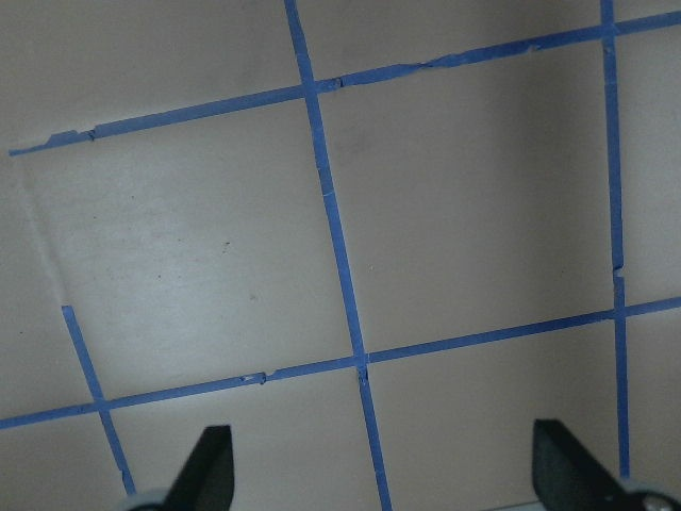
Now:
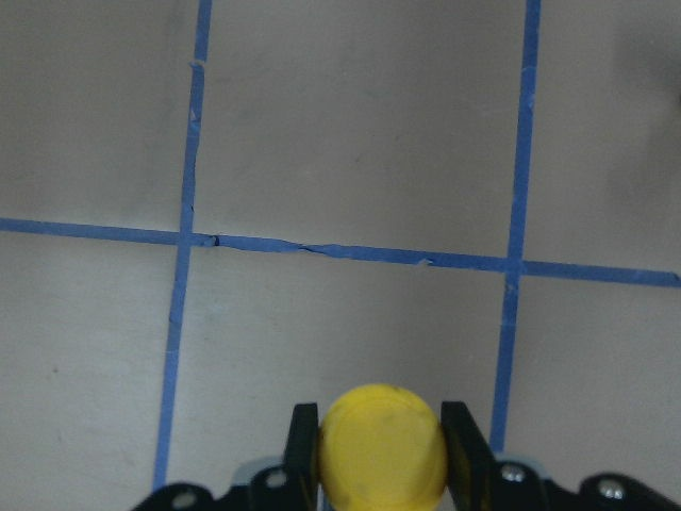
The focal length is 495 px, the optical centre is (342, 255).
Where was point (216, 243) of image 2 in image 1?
[341, 84]
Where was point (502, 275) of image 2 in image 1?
[600, 41]
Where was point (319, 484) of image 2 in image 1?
on the gripper
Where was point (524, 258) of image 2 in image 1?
[615, 20]
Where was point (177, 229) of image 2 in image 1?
[299, 81]
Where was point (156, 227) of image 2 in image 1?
[279, 85]
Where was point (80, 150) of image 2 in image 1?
[177, 29]
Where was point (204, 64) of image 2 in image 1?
out of view
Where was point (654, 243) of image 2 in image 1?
out of view
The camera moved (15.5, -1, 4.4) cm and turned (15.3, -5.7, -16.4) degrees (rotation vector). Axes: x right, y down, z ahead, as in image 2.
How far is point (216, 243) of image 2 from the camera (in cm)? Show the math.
Same point in image 1: (341, 84)
Lens distortion: small
Without the rotation = (341, 84) rotated by (-15.3, 5.7, 16.4) degrees = (417, 233)
Parallax in x = 417 − 216 = 201 px
Pixels from centre = 417 − 342 = 75 px
Depth = (focal length × move right − pixels from centre × move ahead) ÷ parallax = (495 × 15.5 − 75 × 4.4) ÷ 201 = (7672.5 − 330) ÷ 201 = 7342.5 ÷ 201 = 36.5 cm
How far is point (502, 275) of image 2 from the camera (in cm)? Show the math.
Same point in image 1: (600, 41)
Lens distortion: small
Without the rotation = (600, 41) rotated by (-15.3, 5.7, 16.4) degrees = (681, 261)
Parallax in x = 681 − 502 = 179 px
Pixels from centre = 681 − 342 = 339 px
Depth = (focal length × move right − pixels from centre × move ahead) ÷ parallax = (495 × 15.5 − 339 × 4.4) ÷ 179 = (7672.5 − 1491.6) ÷ 179 = 6180.9 ÷ 179 = 34.5 cm
